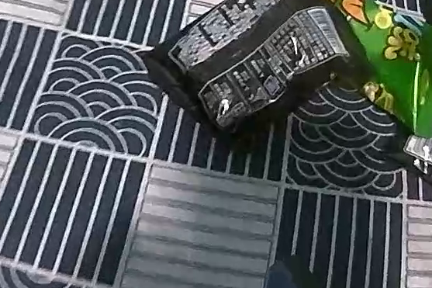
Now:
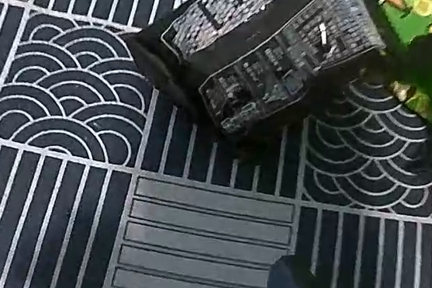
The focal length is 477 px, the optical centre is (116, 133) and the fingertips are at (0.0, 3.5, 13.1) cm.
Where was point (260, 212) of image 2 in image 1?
[251, 192]
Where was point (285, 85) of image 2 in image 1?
[266, 88]
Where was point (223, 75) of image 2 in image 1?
[217, 82]
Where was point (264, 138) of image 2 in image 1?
[255, 133]
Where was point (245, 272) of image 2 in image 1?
[238, 241]
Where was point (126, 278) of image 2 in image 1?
[141, 245]
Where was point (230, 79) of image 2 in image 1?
[223, 85]
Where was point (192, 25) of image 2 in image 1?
[193, 43]
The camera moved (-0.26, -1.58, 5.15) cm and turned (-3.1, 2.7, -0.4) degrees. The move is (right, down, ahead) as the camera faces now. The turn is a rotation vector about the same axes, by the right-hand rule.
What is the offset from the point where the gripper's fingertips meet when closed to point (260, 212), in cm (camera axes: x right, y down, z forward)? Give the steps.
In image 1: (251, 192)
Lens distortion: small
With the camera's turn undone = (251, 192) rotated by (3.1, -2.7, 0.4) degrees = (226, 166)
Parallax in y = 166 - 212 = -46 px
Pixels from centre = 166 - 133 = 33 px
Depth = (focal length * move down - pixels from centre * move ahead) / parallax = (477 * (-1.58) - 33 * 5.15) / (-46) = (-753.66 - 169.95) / (-46) = -923.61 / (-46) = 20.1 cm
Right of the camera ~ 6.4 cm
Down from the camera ~ 3.5 cm
From the fingertips = (right, down, depth) - fingertips = (6.4, 3.5, 20.1) - (0.0, 3.5, 13.1) = (6.4, 0.0, 7.0) cm
Between the fingers? no
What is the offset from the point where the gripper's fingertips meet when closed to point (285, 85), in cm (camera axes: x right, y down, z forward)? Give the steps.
In image 1: (266, 88)
Lens distortion: small
With the camera's turn undone = (266, 88) rotated by (3.1, -2.7, 0.4) degrees = (243, 64)
Parallax in x = 243 - 285 = -42 px
Pixels from centre = 243 - 116 = 127 px
Depth = (focal length * move right - pixels from centre * move ahead) / parallax = (477 * (-0.26) - 127 * 5.15) / (-42) = (-124.02 - 654.05) / (-42) = -778.07 / (-42) = 18.5 cm
Right of the camera ~ 6.9 cm
Down from the camera ~ -1.9 cm
From the fingertips = (right, down, depth) - fingertips = (6.9, -1.9, 18.5) - (0.0, 3.5, 13.1) = (6.9, -5.4, 5.4) cm
Between the fingers? no
